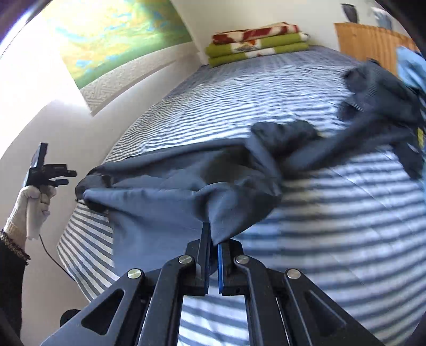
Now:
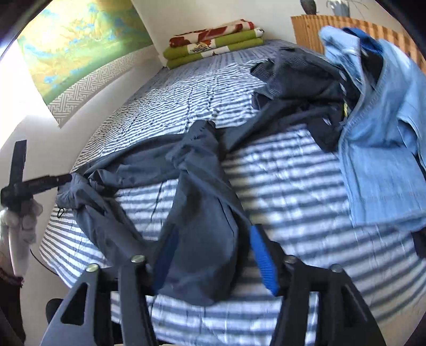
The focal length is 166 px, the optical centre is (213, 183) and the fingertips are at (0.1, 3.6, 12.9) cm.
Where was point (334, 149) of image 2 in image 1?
[417, 177]
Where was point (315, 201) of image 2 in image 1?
[409, 232]
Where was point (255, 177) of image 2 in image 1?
[362, 201]
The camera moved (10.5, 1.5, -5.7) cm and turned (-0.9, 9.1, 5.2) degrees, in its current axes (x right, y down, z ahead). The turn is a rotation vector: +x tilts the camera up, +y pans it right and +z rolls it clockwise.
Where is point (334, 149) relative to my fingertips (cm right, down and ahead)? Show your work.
Match in image 1: (417, 177)
Lens distortion: too large to triangulate
Depth ≈ 19.6 cm
Right of the camera ≈ 18.3 cm
Down from the camera ≈ -5.2 cm
Offset = (right, down, depth) - fingertips = (18.3, -5.2, 19.6) - (0.1, 3.6, 12.9) = (18.2, -8.8, 6.7) cm
Between the fingers? no
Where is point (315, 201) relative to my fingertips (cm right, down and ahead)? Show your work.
Match in image 1: (409, 232)
Lens distortion: too large to triangulate
Depth ≈ 17.4 cm
Right of the camera ≈ 12.5 cm
Down from the camera ≈ 2.2 cm
Offset = (right, down, depth) - fingertips = (12.5, 2.2, 17.4) - (0.1, 3.6, 12.9) = (12.4, -1.4, 4.5) cm
Between the fingers? no
